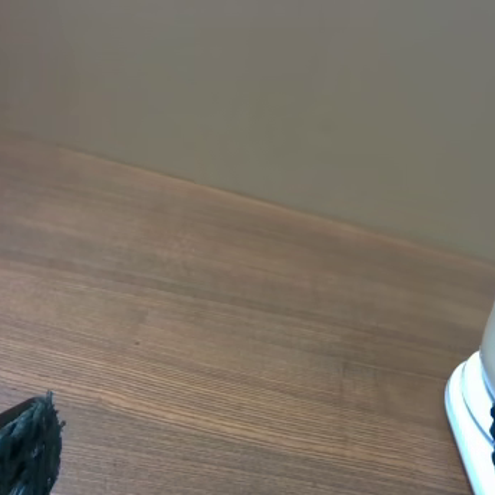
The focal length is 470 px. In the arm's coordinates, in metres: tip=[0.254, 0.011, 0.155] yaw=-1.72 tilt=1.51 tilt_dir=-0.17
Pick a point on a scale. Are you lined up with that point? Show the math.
Scale: at (469, 400)
Where the gripper would land, going straight down: below the picture
Error right in the picture ≈ 0.173 m
Error up in the picture ≈ 0.174 m
Picture right, in the arm's axes = (cos(yaw), sin(yaw)) = (cos(-1.72), sin(-1.72)) = (-0.149, -0.989)
Picture up, in the arm's axes = (-sin(yaw), cos(yaw)) = (0.989, -0.149)
Move = error right * picture right + error up * picture up = 0.173 * (-0.149, -0.989) + 0.174 * (0.989, -0.149) = (0.146, -0.197) m
Goal = tip + move = (0.254, 0.011) + (0.146, -0.197) = (0.400, -0.186) m
Length of the move = sqrt(0.146^2 + (-0.197)^2) = 0.245 m
Lined up (within 0.02 m)? 0.245 >= 0.02, so no
